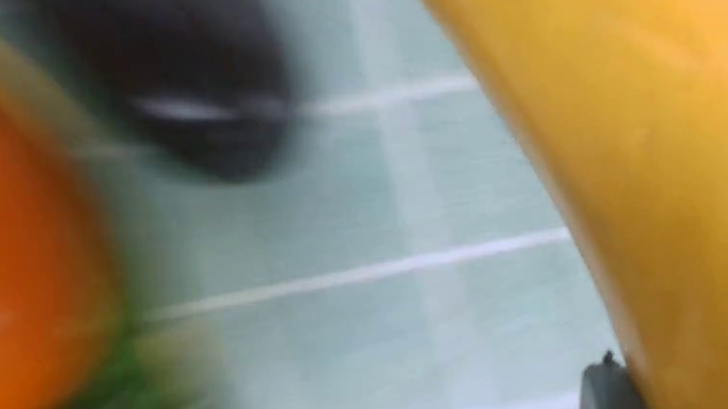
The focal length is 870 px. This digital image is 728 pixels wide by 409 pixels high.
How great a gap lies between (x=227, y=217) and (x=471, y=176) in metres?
0.064

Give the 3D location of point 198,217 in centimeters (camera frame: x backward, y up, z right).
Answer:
(-22.8, -0.3, -4.2)

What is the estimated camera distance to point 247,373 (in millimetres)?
227

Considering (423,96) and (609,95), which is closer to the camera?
(609,95)

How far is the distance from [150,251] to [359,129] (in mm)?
62

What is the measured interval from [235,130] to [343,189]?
0.133 ft

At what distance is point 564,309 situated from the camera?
0.714 ft

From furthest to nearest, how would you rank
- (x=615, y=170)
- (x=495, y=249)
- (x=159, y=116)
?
(x=495, y=249)
(x=159, y=116)
(x=615, y=170)

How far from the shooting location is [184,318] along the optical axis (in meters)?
0.228

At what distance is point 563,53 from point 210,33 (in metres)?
0.101

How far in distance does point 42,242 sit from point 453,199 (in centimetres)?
9.7

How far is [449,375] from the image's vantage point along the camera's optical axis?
0.221m

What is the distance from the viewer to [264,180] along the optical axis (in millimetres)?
227

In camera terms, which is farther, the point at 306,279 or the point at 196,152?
the point at 306,279

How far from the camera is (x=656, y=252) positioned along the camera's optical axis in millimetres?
103

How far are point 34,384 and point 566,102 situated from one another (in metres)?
0.134

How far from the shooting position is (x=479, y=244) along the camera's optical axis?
0.220 metres

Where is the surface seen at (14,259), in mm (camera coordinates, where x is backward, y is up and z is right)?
(-175, -11, -68)

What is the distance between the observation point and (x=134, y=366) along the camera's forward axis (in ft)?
0.730

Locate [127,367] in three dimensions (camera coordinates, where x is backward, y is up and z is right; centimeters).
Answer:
(-22.2, -4.1, -5.9)

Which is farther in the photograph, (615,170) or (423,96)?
(423,96)

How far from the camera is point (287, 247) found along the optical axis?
0.744 ft

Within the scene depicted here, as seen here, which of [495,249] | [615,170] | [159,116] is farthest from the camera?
[495,249]
